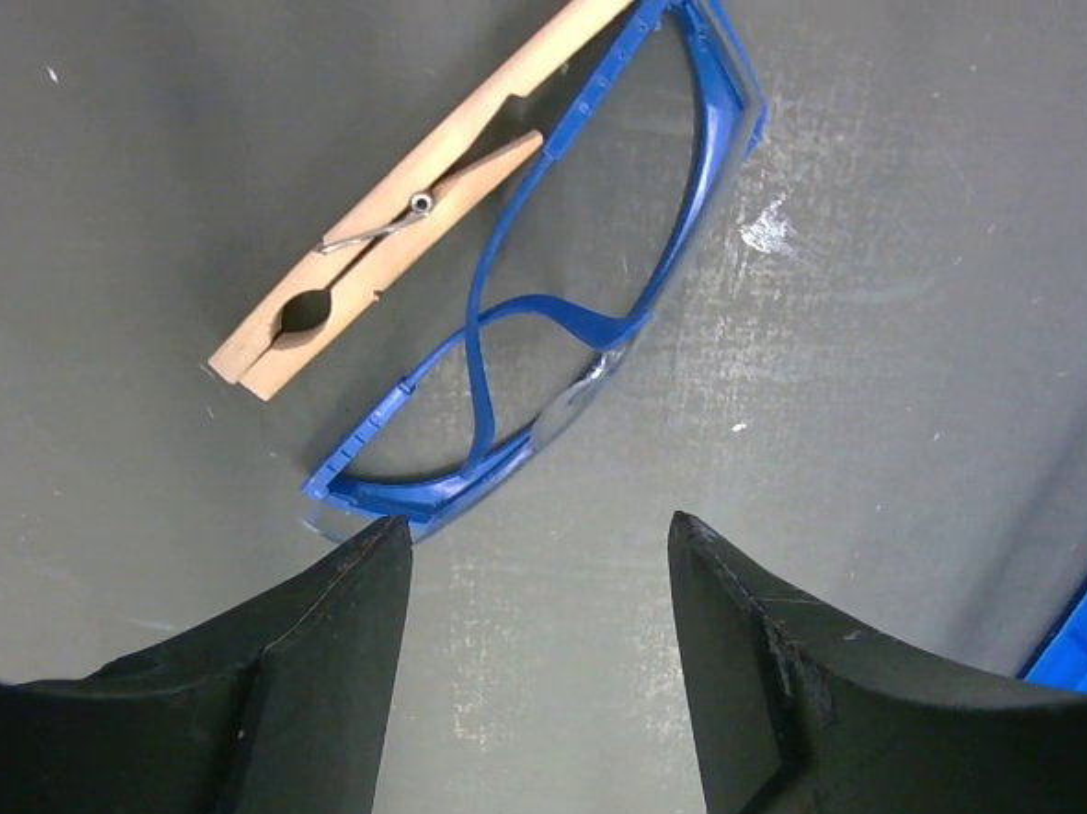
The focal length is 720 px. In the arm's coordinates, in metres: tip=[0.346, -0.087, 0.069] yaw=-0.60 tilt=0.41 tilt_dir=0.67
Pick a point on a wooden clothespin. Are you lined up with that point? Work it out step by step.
Wooden clothespin: at (414, 206)
Going straight down, the gripper lands at: (513, 423)
Gap right in the image ≈ -0.021 m
Gap up in the image ≈ 0.061 m
Image right, in the arm's axes = (cos(yaw), sin(yaw)) = (cos(-0.60), sin(-0.60)) = (0.825, -0.565)
Image up, in the arm's axes = (-sin(yaw), cos(yaw)) = (0.565, 0.825)
Move = gap right × image right + gap up × image up = -0.021 × (0.825, -0.565) + 0.061 × (0.565, 0.825) = (0.017, 0.062) m
Goal = tip + move = (0.346, -0.087) + (0.017, 0.062) = (0.363, -0.025) m
Distance to move = √(0.017² + 0.062²) = 0.064 m
Lined up (within 0.02 m)? 0.064 ≥ 0.02, so no
